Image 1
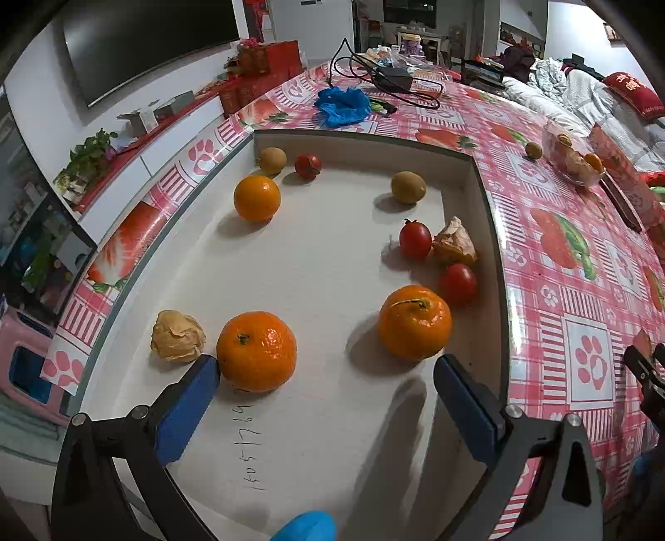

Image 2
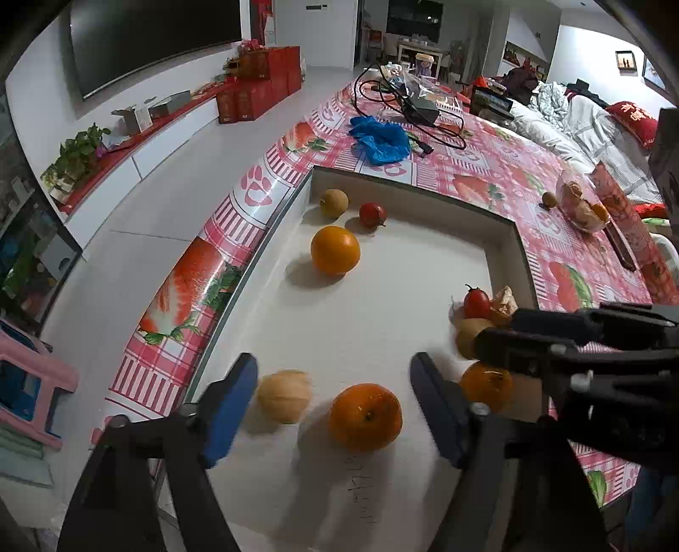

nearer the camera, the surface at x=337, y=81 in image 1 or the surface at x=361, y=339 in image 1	the surface at x=361, y=339 in image 1
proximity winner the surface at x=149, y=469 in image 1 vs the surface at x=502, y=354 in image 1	the surface at x=149, y=469 in image 1
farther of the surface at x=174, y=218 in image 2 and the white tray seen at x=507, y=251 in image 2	the surface at x=174, y=218 in image 2
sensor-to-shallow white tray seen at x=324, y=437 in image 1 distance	104 mm
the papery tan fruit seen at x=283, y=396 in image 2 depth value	118 mm
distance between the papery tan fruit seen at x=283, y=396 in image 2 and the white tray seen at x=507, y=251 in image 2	231 mm
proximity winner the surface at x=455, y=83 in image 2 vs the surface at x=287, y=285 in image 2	the surface at x=287, y=285 in image 2
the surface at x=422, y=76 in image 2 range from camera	794 mm
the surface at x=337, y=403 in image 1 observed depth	113 mm
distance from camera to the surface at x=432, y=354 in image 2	164 mm
